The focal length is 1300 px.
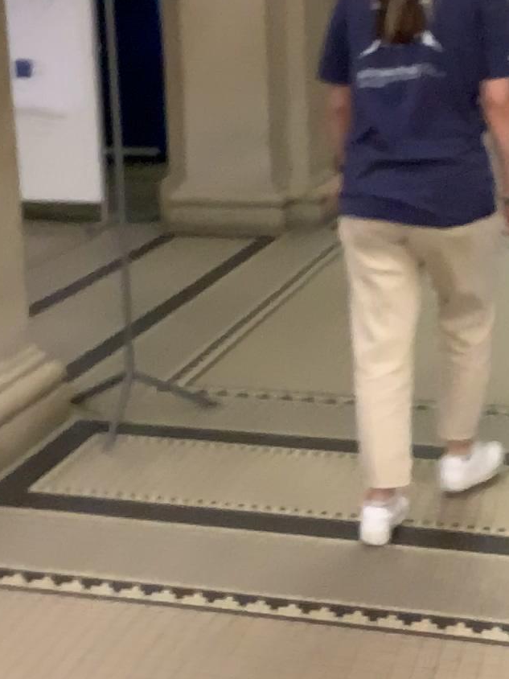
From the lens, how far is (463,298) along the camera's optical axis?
11.0 ft

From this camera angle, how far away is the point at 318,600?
310cm

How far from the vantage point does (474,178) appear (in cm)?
310

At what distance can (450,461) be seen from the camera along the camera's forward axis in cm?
361

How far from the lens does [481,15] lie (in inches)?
120

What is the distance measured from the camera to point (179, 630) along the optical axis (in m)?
2.99

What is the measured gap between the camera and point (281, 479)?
3806 millimetres

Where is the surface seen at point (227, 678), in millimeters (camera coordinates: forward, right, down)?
(2776, -54, 709)

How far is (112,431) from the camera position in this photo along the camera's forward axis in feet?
13.9

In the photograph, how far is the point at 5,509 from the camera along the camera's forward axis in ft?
12.1
